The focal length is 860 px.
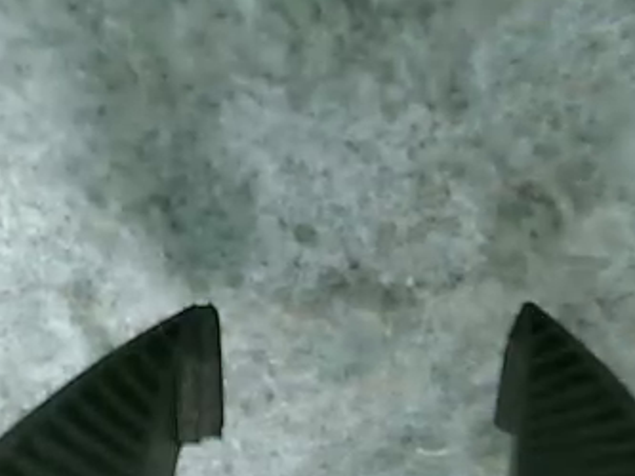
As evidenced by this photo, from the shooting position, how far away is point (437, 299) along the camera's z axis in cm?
13.4

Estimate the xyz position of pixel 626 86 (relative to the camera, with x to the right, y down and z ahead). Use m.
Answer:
(0.040, -0.020, 0.114)

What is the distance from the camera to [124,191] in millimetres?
117

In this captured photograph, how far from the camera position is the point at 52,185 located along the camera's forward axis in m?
0.115

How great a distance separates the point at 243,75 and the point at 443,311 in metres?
0.051

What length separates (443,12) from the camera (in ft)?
0.347

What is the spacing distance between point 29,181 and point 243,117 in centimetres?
3.1

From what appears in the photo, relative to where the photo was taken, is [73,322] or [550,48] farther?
[73,322]

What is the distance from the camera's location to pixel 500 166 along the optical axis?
120 mm

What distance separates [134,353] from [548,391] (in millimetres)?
52

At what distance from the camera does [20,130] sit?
0.360 feet

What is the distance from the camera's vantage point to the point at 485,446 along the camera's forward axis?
155 mm

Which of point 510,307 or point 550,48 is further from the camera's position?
point 510,307

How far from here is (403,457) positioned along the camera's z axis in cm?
15.5

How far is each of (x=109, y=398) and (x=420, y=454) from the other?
0.227 feet

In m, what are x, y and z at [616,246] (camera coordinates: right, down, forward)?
(0.044, 0.001, 0.131)

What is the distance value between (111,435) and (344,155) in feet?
0.154

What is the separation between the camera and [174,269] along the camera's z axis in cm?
12.6

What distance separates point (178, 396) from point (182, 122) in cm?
3.6

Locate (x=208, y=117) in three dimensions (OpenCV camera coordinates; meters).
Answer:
(-0.014, -0.016, 0.111)
